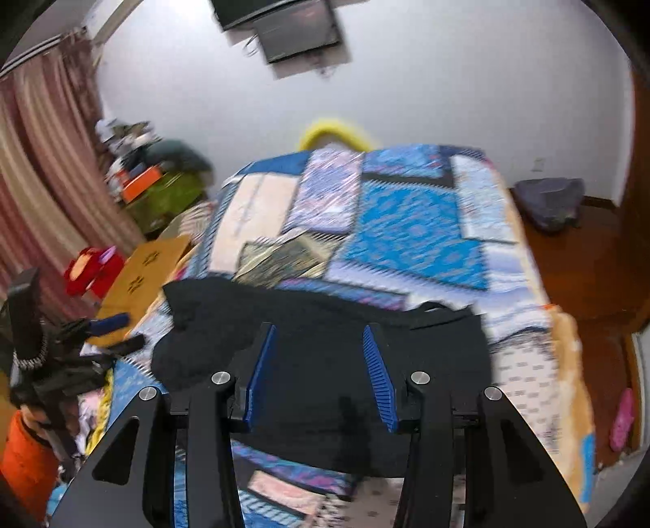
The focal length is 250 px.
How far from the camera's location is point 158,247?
33.86 inches

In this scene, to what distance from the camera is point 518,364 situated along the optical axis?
0.645 ft

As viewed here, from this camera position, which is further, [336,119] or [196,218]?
[336,119]

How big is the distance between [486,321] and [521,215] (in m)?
1.20

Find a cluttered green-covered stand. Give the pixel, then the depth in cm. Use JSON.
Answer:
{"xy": [162, 187], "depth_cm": 131.5}

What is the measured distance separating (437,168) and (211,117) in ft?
4.60

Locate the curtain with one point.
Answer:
(36,182)

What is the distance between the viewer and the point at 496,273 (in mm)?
353

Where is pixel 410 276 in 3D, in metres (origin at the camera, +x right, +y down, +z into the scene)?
(0.143, 0.012, 0.369)

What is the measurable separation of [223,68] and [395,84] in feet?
3.11

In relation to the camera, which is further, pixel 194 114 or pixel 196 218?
pixel 194 114

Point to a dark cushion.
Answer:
(548, 199)

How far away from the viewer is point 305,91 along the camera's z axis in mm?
1074

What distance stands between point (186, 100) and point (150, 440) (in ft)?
5.86

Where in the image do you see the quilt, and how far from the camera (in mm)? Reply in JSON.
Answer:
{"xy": [410, 227], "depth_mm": 468}

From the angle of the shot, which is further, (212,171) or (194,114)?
(212,171)

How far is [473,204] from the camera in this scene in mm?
456

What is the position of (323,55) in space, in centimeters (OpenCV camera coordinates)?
(2.6, -104.5, 89.8)

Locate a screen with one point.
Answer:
[293, 29]

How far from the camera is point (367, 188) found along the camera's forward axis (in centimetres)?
53.5

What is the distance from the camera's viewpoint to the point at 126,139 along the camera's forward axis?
111.9cm

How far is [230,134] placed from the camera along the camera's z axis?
134.2 cm
